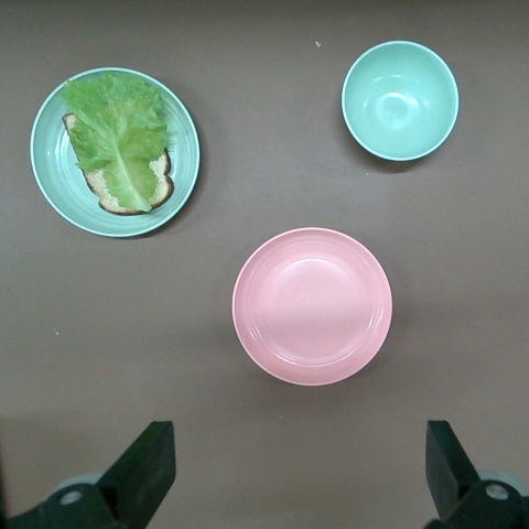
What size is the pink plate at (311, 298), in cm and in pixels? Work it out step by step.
Physical size ≈ 19.6 cm
Opposite edges: (233, 306), (391, 306)
Size in pixels = 391 - 233 = 158 px
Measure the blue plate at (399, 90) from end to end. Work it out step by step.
Physical size ≈ 13.9 cm
Opposite edges: (400, 41), (400, 160)
Size in pixels = 160 - 41 = 119 px
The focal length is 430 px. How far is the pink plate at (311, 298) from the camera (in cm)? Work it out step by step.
Distance = focal length * physical size / size in pixels = 430 * 19.6 / 158 = 53.3 cm
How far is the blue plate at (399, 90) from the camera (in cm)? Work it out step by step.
Distance = focal length * physical size / size in pixels = 430 * 13.9 / 119 = 50.2 cm
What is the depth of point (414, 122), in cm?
53.0
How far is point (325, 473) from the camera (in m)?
0.57
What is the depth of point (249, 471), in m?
0.57
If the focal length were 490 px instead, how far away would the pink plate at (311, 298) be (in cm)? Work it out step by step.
Distance = focal length * physical size / size in pixels = 490 * 19.6 / 158 = 60.8 cm
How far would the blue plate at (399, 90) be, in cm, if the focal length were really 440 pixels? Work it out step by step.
Distance = focal length * physical size / size in pixels = 440 * 13.9 / 119 = 51.4 cm
